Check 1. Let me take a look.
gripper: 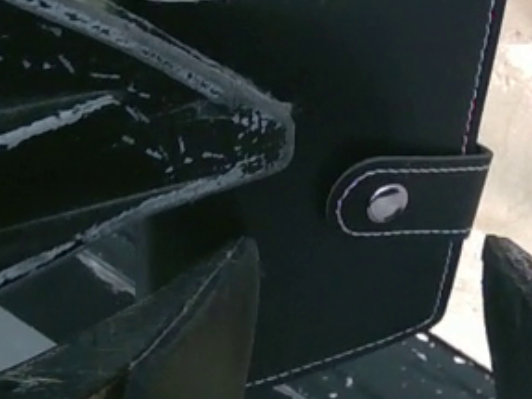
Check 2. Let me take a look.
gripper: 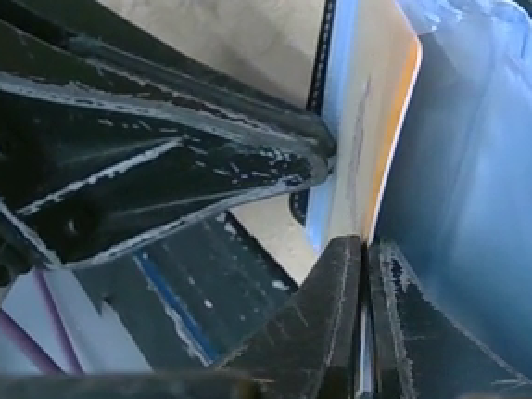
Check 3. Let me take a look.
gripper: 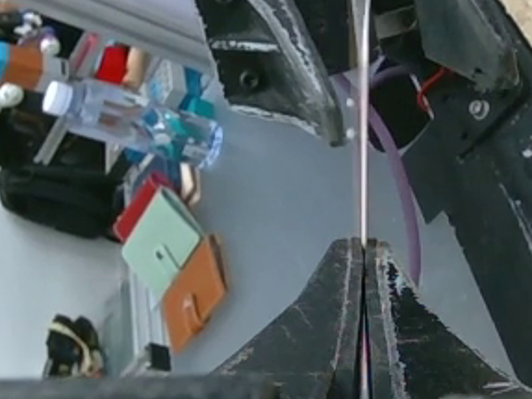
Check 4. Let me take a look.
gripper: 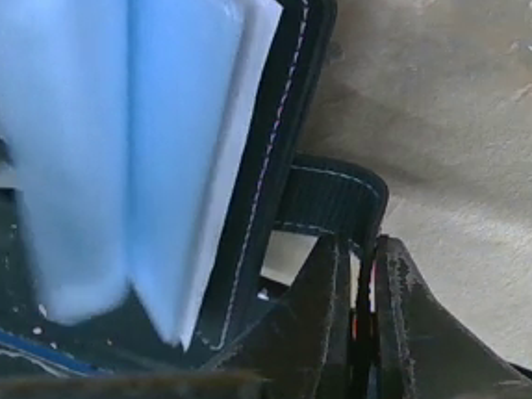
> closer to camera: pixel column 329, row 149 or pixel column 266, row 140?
pixel column 266, row 140
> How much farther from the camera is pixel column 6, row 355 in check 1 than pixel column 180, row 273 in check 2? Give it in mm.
89
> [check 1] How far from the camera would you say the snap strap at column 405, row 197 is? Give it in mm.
159
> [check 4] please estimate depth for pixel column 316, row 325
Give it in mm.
97
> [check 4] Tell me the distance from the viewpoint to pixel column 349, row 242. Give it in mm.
147
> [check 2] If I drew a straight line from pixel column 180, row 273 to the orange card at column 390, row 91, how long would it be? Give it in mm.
186
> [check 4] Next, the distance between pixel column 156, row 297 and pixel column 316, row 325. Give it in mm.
84
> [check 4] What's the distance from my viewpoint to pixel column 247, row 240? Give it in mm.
150
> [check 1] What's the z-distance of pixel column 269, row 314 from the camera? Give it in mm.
165
